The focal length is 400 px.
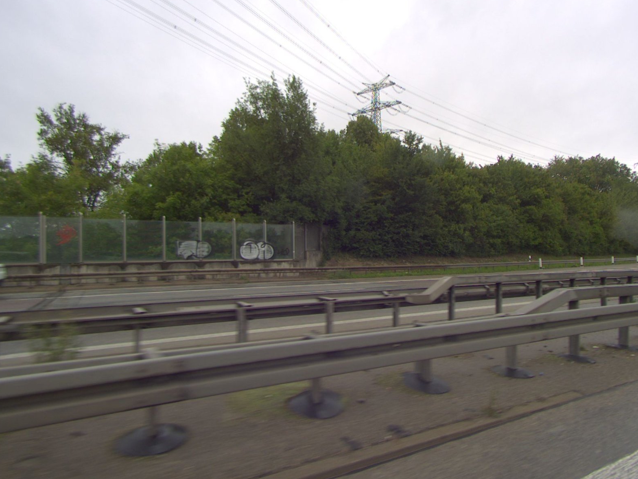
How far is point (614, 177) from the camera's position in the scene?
70499 millimetres

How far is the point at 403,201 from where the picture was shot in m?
34.7

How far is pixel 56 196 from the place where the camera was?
23295 millimetres

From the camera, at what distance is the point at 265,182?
29479 mm

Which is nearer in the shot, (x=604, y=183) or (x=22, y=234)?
(x=22, y=234)

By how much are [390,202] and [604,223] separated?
48072 millimetres

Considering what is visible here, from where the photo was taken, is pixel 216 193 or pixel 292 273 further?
pixel 216 193

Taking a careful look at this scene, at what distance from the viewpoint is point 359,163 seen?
34.5 m

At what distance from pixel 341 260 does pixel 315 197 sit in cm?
523

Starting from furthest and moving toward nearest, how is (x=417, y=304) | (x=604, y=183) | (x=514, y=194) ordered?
(x=604, y=183) → (x=514, y=194) → (x=417, y=304)

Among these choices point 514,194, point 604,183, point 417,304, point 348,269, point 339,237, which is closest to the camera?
point 417,304

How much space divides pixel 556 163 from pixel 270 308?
83.9 meters

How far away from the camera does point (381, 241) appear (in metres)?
34.2

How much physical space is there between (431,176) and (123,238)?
27.5 m

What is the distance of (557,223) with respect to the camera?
174 ft

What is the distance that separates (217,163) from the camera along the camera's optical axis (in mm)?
28826

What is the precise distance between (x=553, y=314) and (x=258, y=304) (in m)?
3.79

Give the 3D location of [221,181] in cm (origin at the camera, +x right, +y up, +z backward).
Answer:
(-665, 383, -2786)

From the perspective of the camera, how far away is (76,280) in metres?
20.5

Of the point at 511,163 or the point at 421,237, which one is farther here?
the point at 511,163

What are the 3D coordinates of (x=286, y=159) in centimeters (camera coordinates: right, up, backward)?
(-230, 543, -2861)

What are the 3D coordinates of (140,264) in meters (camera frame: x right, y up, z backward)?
(-9.85, -1.30, -22.62)

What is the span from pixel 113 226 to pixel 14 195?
5117 millimetres
